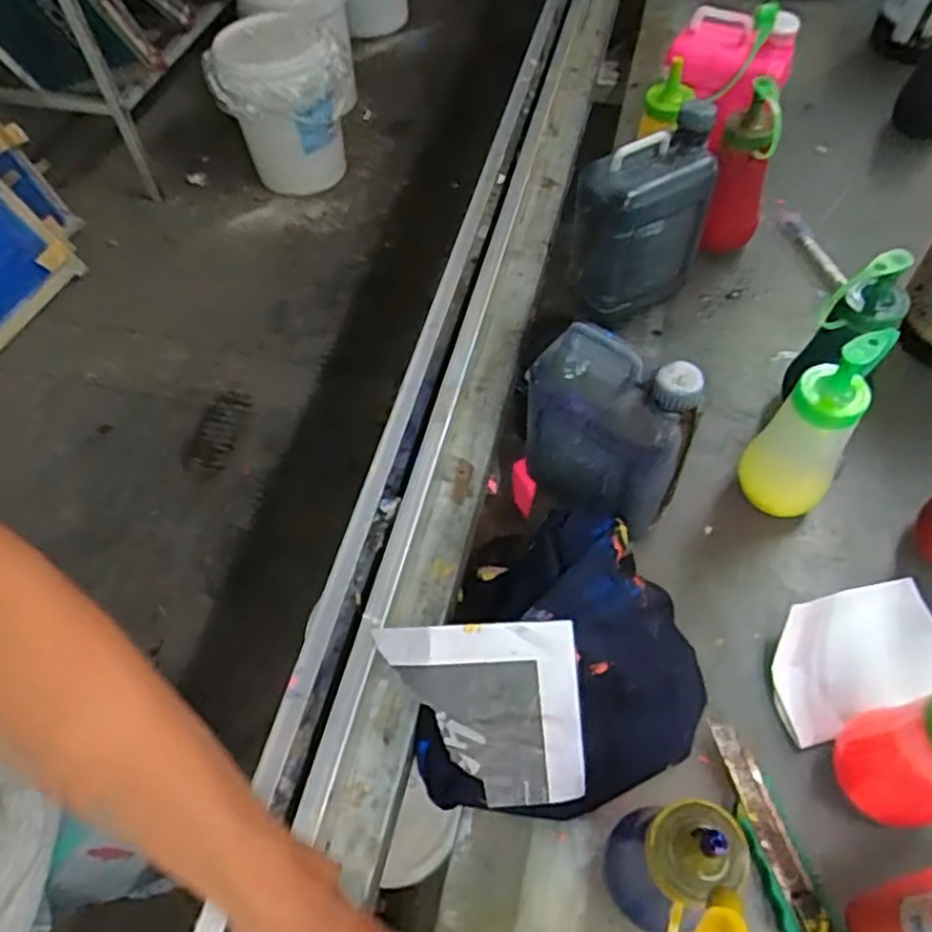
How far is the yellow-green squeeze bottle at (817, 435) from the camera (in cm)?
50.6
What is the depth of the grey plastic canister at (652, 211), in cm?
63.0
